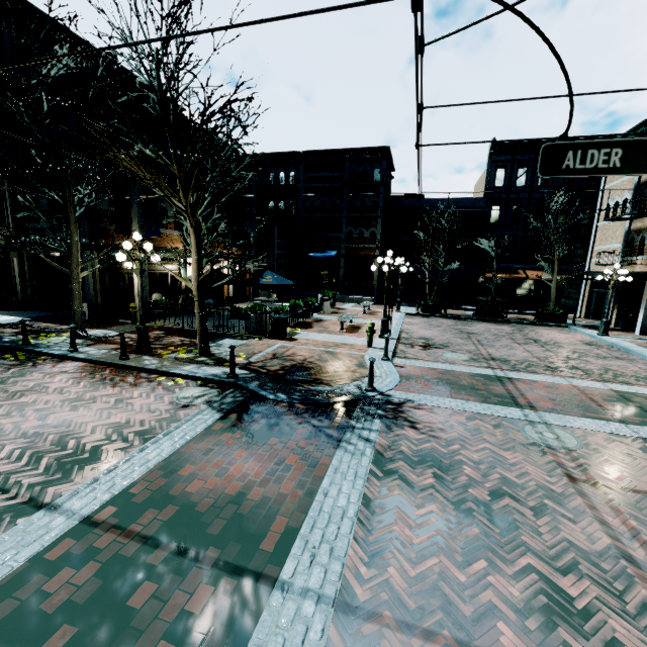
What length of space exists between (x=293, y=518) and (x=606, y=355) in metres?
15.1

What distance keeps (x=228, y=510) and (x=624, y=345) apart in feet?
59.7

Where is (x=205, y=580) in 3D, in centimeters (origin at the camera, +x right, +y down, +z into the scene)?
(-117, 255, 321)

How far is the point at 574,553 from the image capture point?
3725mm

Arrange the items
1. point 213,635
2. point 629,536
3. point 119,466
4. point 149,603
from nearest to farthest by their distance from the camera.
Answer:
point 213,635 → point 149,603 → point 629,536 → point 119,466

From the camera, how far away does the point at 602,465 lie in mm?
5484

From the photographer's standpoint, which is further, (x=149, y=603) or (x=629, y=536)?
(x=629, y=536)

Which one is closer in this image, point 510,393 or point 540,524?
point 540,524

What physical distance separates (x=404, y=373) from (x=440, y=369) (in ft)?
4.55

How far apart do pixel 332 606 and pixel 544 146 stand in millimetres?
6368

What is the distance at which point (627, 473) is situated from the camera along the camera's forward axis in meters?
5.29

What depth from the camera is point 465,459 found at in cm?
548

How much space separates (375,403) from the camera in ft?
24.7

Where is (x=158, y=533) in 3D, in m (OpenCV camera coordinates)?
(-1.91, 2.42, 3.74)

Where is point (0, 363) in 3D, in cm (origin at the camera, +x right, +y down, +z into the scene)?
(-913, 113, 915)

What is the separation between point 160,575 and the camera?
3.24m

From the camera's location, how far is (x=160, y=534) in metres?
3.72

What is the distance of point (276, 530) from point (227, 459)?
1.67 m

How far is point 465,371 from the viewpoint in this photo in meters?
10.2

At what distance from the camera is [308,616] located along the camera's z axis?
115 inches

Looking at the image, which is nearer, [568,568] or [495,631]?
[495,631]

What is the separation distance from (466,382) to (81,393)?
979 centimetres

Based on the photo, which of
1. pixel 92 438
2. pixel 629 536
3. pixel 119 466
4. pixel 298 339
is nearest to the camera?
pixel 629 536
